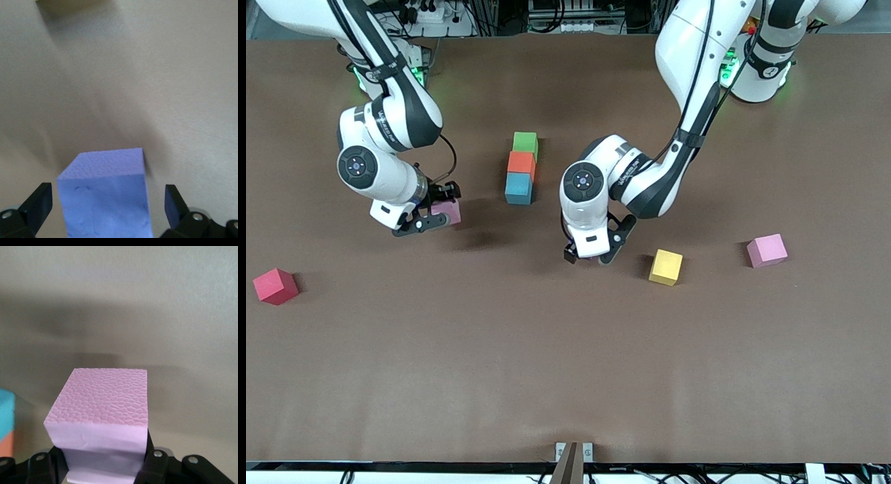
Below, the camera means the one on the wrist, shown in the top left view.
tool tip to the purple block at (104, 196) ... 4.8 cm
